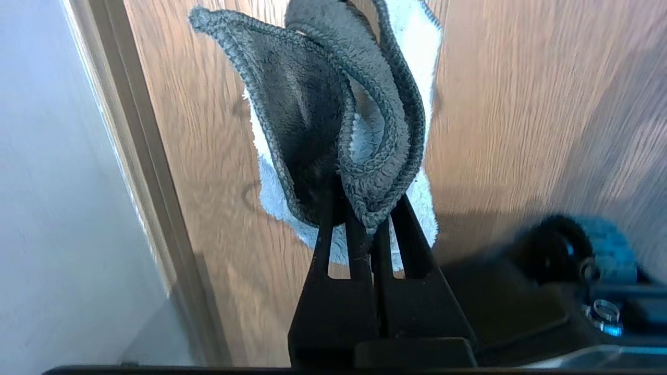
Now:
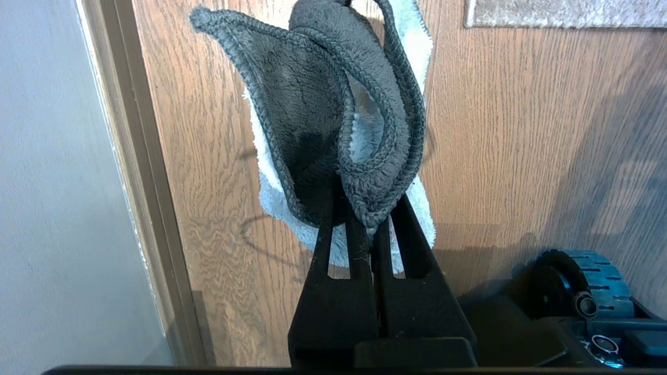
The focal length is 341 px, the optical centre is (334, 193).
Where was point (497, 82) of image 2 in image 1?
[514, 35]
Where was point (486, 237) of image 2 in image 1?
[491, 201]
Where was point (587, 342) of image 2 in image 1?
[587, 308]
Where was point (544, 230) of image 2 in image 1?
[551, 194]
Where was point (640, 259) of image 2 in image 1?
[647, 223]
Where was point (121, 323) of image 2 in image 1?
[123, 286]
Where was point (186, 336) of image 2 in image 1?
[190, 296]
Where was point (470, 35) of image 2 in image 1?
out of view
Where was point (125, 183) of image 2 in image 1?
[117, 146]
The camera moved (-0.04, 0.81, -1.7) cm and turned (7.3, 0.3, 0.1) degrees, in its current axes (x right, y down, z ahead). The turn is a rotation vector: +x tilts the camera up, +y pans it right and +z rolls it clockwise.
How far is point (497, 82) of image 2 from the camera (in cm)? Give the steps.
Match in image 1: (514, 35)
Lens distortion: small
With the camera's turn undone = (514, 35) rotated by (-7.3, -0.3, -0.1) degrees = (503, 85)
Disparity in x = 503 − 497 = 6 px, too small to triangulate
Estimated depth ≈ 43.5 cm
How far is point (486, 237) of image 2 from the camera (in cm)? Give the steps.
Match in image 1: (491, 201)
Lens distortion: small
With the camera's turn undone = (491, 201) rotated by (-7.3, -0.3, -0.1) degrees = (491, 244)
Disparity in y = 244 − 237 = 7 px, too small to triangulate
Estimated depth ≈ 53.0 cm
